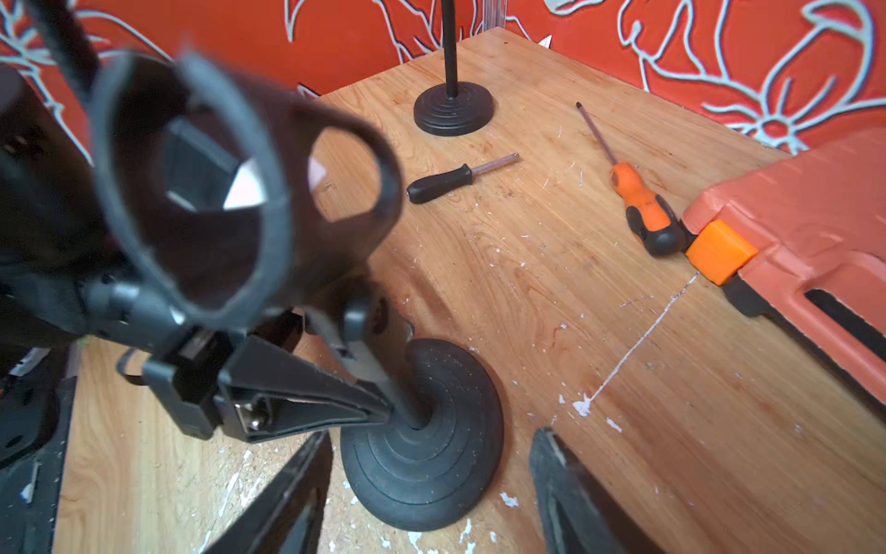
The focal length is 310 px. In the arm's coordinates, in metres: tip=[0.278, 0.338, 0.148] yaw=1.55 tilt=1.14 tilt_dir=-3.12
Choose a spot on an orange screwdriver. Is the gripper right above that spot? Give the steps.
Orange screwdriver: pixel (637, 192)
Going straight down, the gripper lands at: (452, 493)
Gap right in the image ≈ 0.184 m
Gap up in the image ≈ 0.220 m
Image right, in the arm's axes = (cos(yaw), sin(yaw)) = (cos(1.55), sin(1.55)) = (0.021, 1.000)
Image up, in the arm's axes = (-sin(yaw), cos(yaw)) = (-1.000, 0.021)
Move = gap right × image right + gap up × image up = 0.184 × (0.021, 1.000) + 0.220 × (-1.000, 0.021) = (-0.216, 0.189) m
Target = tip + move = (0.278, 0.338) + (-0.216, 0.189) = (0.062, 0.527) m
Length of the move = √((-0.216)² + 0.189²) = 0.287 m
Lined up (within 0.02 m)? 0.287 ≥ 0.02, so no
